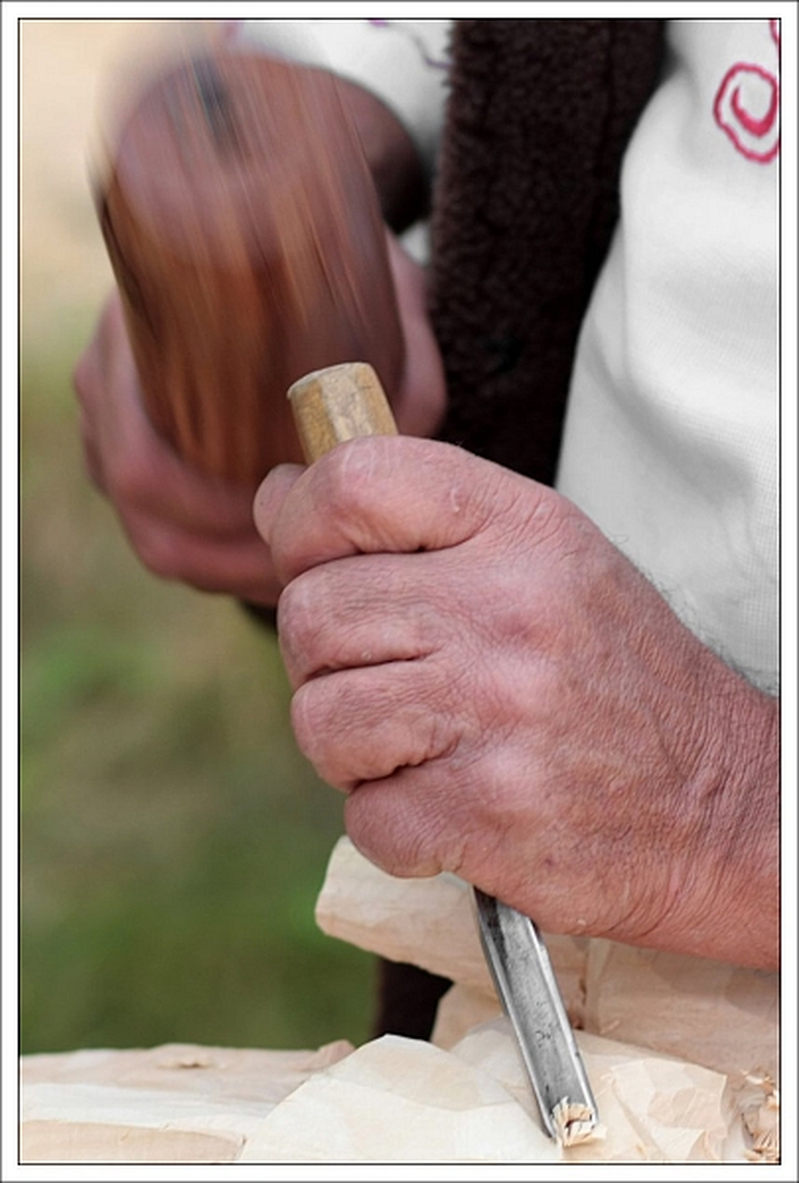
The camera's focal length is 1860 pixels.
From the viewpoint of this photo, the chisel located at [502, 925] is 0.43 m away.
